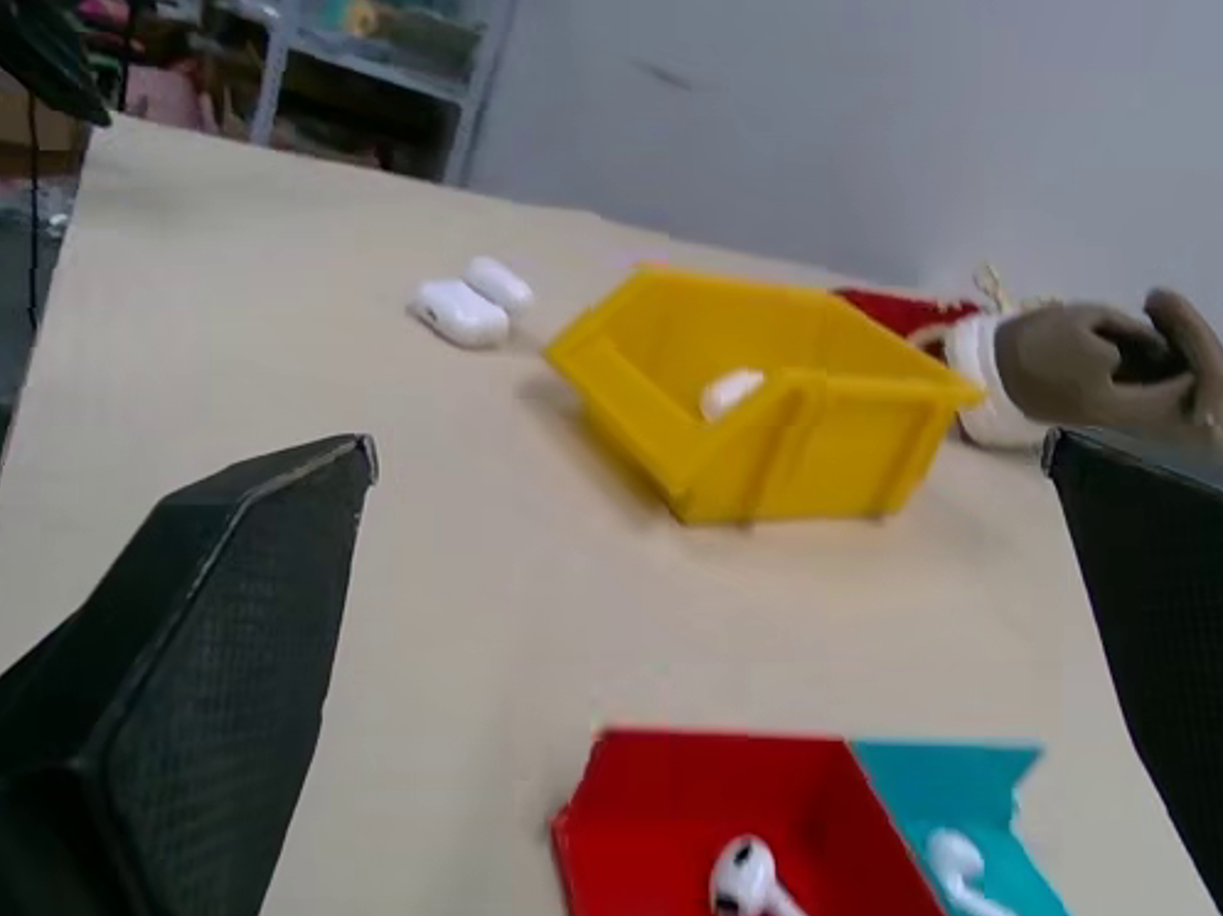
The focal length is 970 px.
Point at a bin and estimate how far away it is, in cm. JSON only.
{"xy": [744, 441], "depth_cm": 41.4}
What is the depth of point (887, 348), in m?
0.553
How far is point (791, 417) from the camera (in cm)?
41.4
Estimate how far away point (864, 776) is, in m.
0.257
